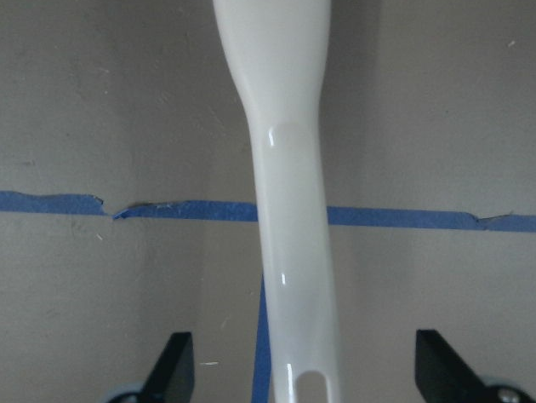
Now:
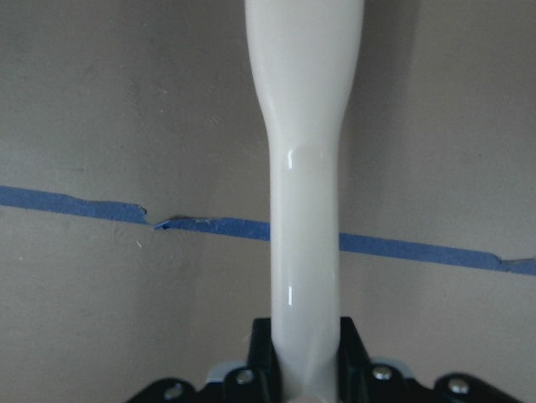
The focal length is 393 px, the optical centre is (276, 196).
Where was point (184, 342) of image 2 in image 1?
[159, 334]
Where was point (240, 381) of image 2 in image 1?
on the gripper
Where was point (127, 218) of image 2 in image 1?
[83, 210]
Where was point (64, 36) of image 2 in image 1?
out of view
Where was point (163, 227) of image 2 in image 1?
[123, 216]
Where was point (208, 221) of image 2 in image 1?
[169, 206]
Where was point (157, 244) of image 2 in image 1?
[119, 235]
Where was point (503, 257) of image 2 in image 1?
[479, 216]
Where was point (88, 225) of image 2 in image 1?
[42, 221]
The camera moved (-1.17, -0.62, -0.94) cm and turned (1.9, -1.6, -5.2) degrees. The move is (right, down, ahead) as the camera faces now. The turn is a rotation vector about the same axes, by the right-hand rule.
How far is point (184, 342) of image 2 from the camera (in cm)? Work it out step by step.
Match in image 1: (159, 334)
Lens distortion: small
Corrected for the turn = (159, 334) rotated by (-1.9, 1.6, 5.2) degrees = (157, 337)
Parallax in x = 157 - 184 = -27 px
Pixels from centre = 157 - 276 = -119 px
Depth = (focal length · move right - pixels from centre · move ahead) / parallax = (393 · (-1.17) - (-119) · (-0.94)) / (-27) = (-459.81 - 111.86) / (-27) = -571.67 / (-27) = 21.2 cm
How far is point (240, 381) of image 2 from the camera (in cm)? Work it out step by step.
Match in image 1: it moves with the camera, so can't triangulate
Estimated depth ≈ 11.0 cm
